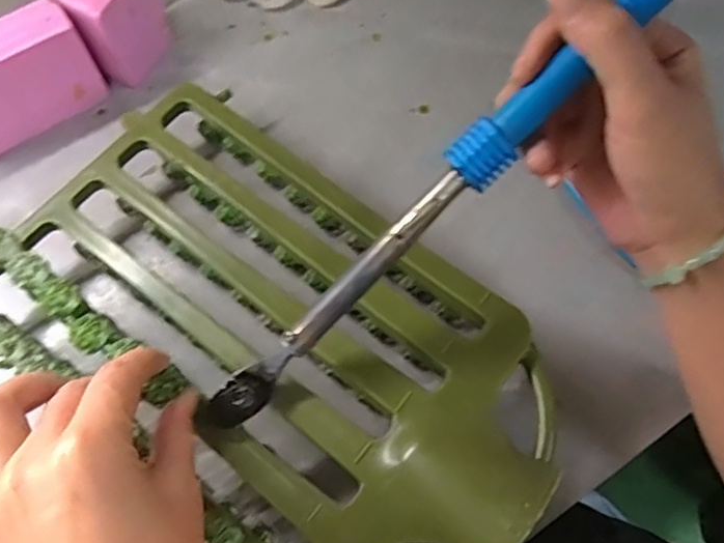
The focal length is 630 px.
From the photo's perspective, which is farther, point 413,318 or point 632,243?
point 413,318

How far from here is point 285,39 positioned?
0.50m

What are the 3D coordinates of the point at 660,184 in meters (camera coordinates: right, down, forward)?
(0.132, -0.037, 0.279)

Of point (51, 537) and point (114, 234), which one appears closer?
point (51, 537)

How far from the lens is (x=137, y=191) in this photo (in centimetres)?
39.7

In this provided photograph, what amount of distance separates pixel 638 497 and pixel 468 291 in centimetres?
91.6

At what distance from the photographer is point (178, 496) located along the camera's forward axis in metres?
0.25

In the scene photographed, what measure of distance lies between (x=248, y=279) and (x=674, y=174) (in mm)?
227

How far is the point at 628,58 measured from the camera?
0.26m

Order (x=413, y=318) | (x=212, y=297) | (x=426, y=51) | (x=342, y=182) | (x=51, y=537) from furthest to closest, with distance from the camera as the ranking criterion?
(x=426, y=51)
(x=342, y=182)
(x=212, y=297)
(x=413, y=318)
(x=51, y=537)

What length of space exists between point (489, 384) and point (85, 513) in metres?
0.20

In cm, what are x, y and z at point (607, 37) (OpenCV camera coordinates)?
(9.6, -9.0, 25.2)

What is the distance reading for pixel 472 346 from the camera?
34.6 cm

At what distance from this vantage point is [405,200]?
0.43 m

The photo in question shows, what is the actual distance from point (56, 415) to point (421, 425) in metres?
0.17

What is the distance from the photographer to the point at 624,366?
1.281 feet

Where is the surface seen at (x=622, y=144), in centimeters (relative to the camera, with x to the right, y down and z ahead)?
(11.3, -5.4, 27.5)

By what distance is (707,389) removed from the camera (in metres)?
0.32

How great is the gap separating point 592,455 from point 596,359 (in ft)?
0.21

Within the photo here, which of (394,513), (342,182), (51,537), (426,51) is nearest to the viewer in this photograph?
(51,537)

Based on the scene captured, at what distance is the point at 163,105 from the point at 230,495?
9.86 inches

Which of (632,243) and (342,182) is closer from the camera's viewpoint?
(632,243)

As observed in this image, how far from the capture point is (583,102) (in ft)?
1.00
